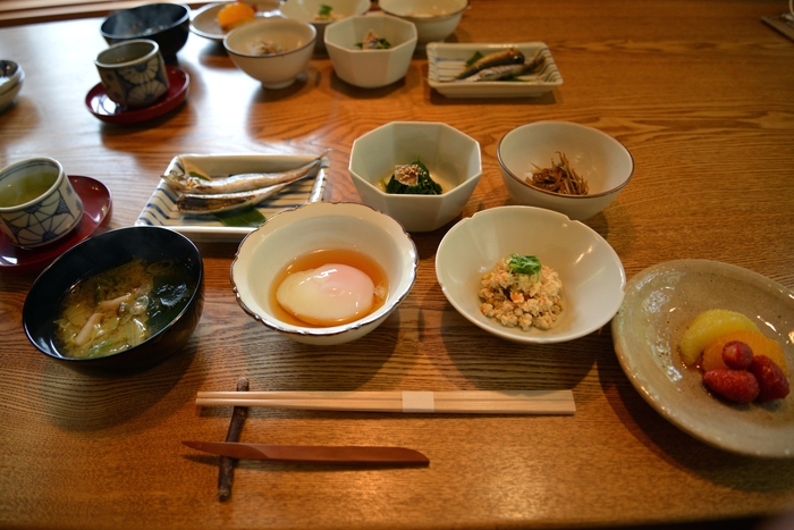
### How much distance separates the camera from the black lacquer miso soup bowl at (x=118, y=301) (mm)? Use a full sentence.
The distance between the lens and the black lacquer miso soup bowl at (x=118, y=301) is 323 millimetres.

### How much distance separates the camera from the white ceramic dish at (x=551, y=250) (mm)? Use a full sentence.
The distance between the lens and the white ceramic dish at (x=551, y=250) is 349 millimetres.

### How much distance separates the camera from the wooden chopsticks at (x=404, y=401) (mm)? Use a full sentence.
The distance between the lens and the wooden chopsticks at (x=404, y=401) is 292 millimetres.

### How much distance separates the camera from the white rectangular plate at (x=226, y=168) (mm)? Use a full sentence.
The distance between the lens and the white rectangular plate at (x=226, y=168) is 450 millimetres.

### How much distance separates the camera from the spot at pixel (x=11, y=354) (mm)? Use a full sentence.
The distance between the lens and the spot at pixel (x=11, y=354) is 331 millimetres.

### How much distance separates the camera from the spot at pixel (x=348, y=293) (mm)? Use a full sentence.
The distance between the lens and the spot at pixel (x=348, y=293) is 329 millimetres.

